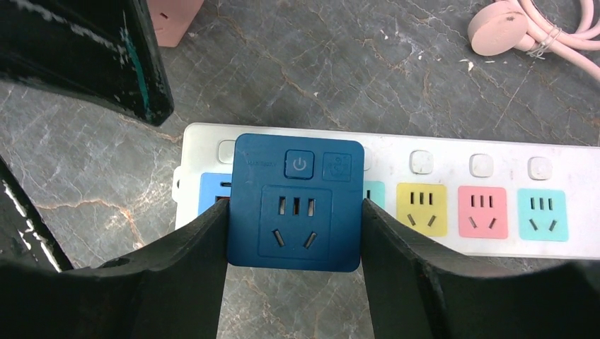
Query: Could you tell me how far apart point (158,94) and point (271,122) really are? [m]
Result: 0.114 m
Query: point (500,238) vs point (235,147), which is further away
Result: point (500,238)
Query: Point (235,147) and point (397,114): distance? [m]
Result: 0.149 m
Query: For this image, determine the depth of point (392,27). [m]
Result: 0.246 m
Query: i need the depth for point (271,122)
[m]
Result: 0.230 m
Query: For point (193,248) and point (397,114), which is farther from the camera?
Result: point (397,114)
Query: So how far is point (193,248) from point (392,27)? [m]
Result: 0.234 m
